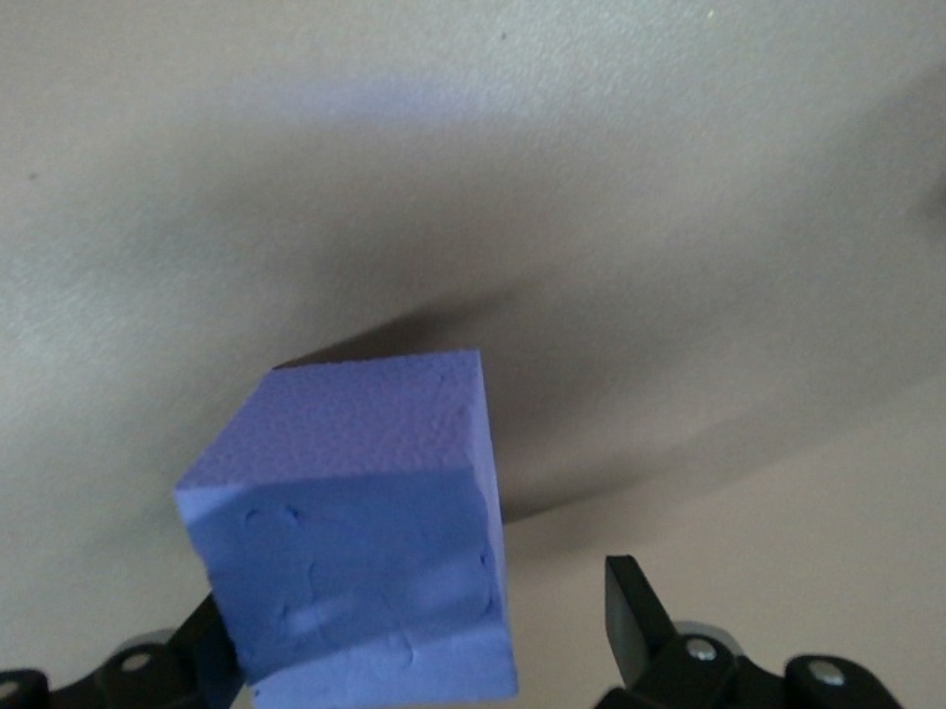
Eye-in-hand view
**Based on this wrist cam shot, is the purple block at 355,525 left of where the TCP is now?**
Yes

